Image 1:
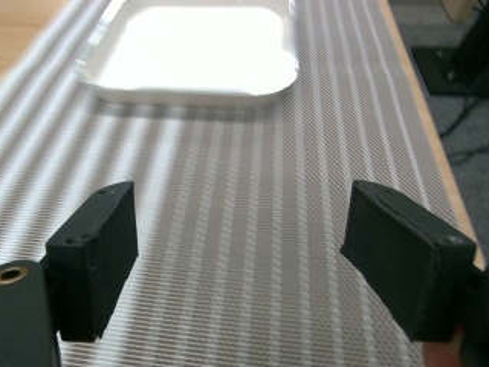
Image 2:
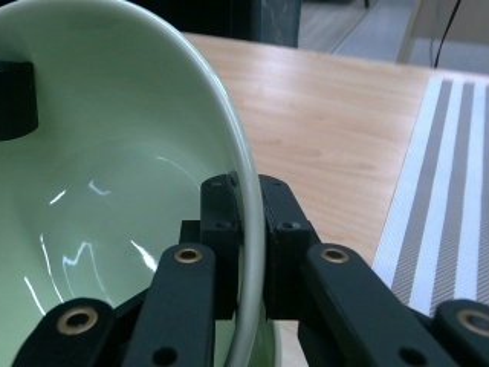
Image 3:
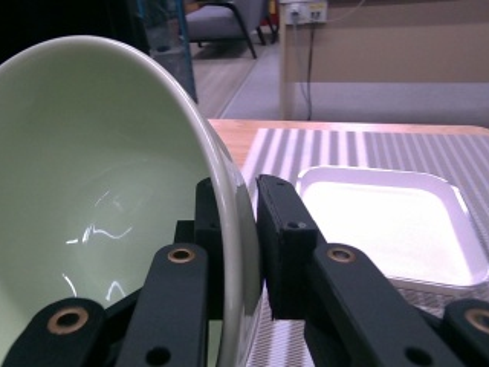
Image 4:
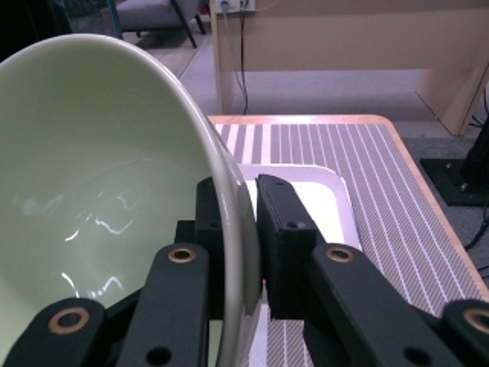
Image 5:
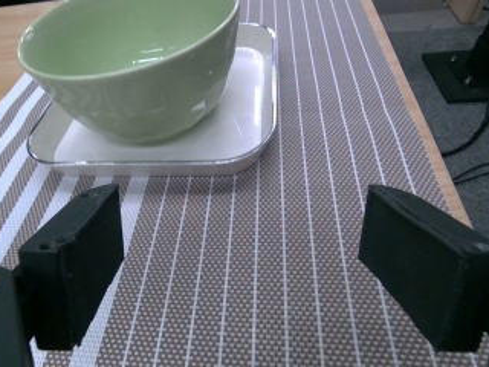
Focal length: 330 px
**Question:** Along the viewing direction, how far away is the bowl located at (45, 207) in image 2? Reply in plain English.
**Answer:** The distance between the lens and the bowl located at (45, 207) in image 2 is 0.157 m.

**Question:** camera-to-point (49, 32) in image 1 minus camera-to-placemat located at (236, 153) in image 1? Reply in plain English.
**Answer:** Along the optical axis, point (49, 32) in image 1 lies beyond the placemat located at (236, 153) in image 1 by 0.086 m.

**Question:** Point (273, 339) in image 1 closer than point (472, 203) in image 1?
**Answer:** Yes.

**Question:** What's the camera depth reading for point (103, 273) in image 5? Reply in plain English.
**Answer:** From where the picture was taken, point (103, 273) in image 5 is about 0.079 m away.

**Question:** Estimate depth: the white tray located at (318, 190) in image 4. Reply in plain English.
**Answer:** From where the picture was taken, the white tray located at (318, 190) in image 4 is about 0.355 m away.

